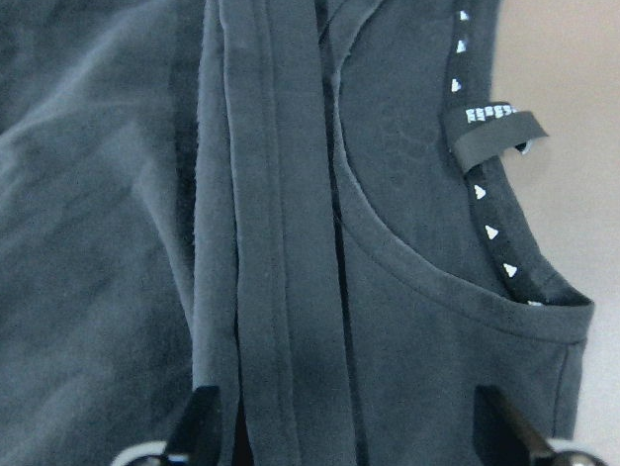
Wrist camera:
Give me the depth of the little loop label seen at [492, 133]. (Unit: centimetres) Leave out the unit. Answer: 22.2
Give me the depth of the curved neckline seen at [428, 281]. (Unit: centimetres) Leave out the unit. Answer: 20.6
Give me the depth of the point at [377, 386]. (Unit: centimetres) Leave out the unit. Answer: 19.2
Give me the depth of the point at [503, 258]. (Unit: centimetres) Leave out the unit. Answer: 21.3
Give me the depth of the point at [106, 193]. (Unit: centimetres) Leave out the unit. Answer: 20.2
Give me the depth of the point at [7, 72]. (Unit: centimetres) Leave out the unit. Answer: 21.2
